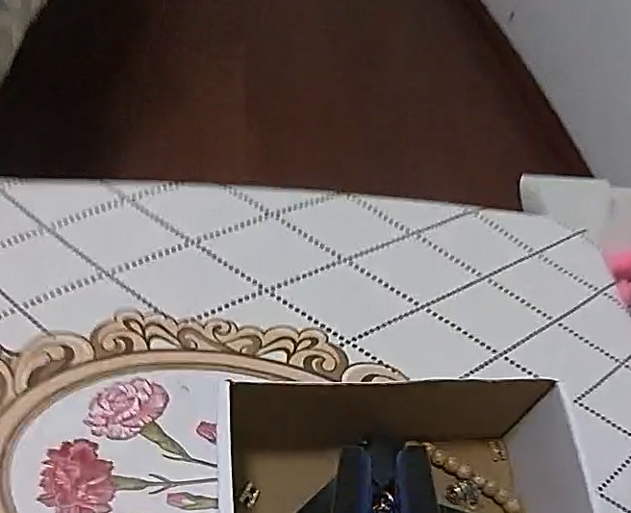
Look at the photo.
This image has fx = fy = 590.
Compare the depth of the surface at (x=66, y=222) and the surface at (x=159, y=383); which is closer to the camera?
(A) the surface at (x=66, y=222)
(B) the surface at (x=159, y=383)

(B)

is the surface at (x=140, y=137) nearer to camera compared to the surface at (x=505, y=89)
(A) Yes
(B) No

(A)

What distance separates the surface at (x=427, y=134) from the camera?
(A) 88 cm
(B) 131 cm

(B)

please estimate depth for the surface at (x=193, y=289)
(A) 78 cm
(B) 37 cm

(B)

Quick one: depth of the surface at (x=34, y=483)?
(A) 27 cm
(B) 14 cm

(A)

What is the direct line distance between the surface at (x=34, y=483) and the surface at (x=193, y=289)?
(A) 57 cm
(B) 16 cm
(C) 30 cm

(B)

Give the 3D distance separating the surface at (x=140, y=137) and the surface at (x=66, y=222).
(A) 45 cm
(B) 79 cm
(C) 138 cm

(B)

